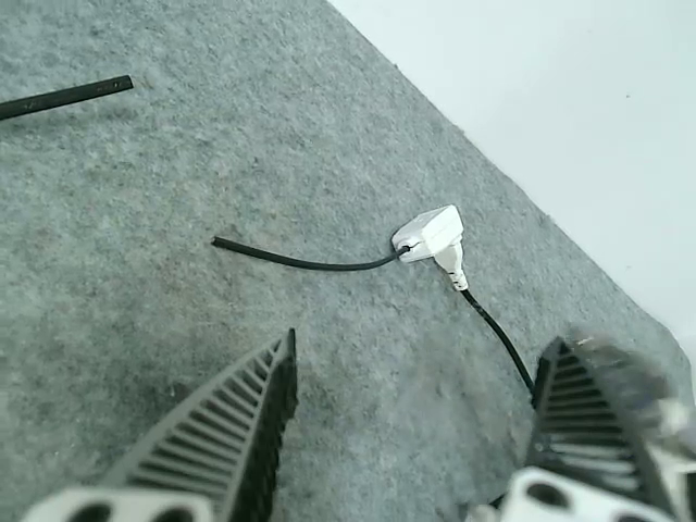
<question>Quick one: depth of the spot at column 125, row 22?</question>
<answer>240 mm</answer>
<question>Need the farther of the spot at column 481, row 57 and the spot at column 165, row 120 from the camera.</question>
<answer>The spot at column 481, row 57</answer>
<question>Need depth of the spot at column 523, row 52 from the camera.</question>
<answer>416 mm</answer>
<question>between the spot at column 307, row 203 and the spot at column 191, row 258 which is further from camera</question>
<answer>The spot at column 307, row 203</answer>
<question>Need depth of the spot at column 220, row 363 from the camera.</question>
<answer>198 mm</answer>
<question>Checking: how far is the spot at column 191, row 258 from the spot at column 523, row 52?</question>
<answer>346 mm</answer>
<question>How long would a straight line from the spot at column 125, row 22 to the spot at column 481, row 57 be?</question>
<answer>295 mm</answer>
